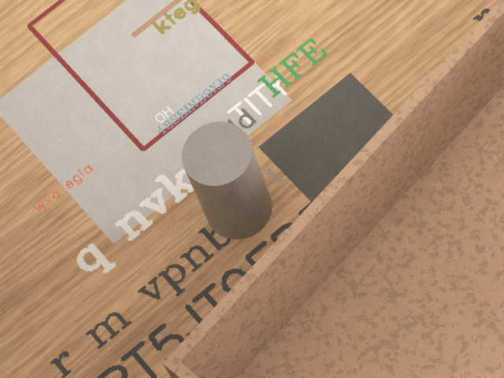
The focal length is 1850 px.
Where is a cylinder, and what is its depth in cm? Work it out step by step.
Pixel: (227, 179)
Edge pixels: (196, 194), (259, 166)
Size in the image = √((259 - 196)² + (194 - 166)²) = 69 px
Actual size ≈ 3.5 cm
Depth = focal length × actual size / size in the image = 1850 × 3.5 / 69 = 93.8 cm
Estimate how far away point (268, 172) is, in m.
1.010
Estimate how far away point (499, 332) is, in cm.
94.3
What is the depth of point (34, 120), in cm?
104.8
